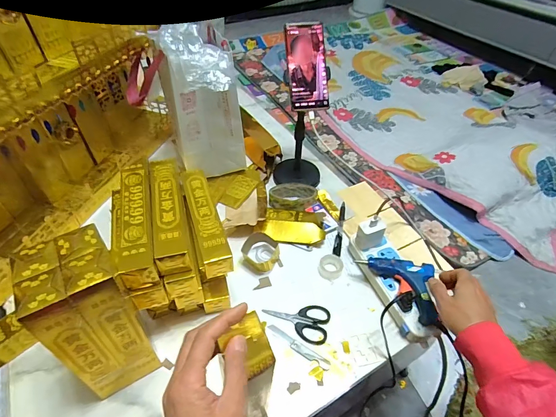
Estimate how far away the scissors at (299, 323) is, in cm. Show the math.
Edges: (261, 310), (328, 322)
Real size across the view ≈ 11.3 cm
Size in the image = √((328 - 261)² + (322 - 310)²) = 68 px
Focal length ≈ 330 px
Depth = focal length × real size / size in the image = 330 × 11.3 / 68 = 54.8 cm
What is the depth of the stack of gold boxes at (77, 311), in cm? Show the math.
Edges: (43, 242), (113, 394)
Real size across the view ≈ 21.4 cm
Size in the image = √((113 - 43)² + (394 - 242)²) = 167 px
Depth = focal length × real size / size in the image = 330 × 21.4 / 167 = 42.3 cm
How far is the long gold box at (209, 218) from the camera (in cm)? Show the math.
Edges: (196, 170), (219, 277)
Real size across the view ≈ 18.2 cm
Size in the image = √((219 - 196)² + (277 - 170)²) = 109 px
Depth = focal length × real size / size in the image = 330 × 18.2 / 109 = 55.1 cm
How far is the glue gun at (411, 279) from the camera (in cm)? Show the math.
Edges: (367, 259), (438, 326)
Real size across the view ≈ 15.9 cm
Size in the image = √((438 - 367)² + (326 - 259)²) = 98 px
Depth = focal length × real size / size in the image = 330 × 15.9 / 98 = 53.5 cm
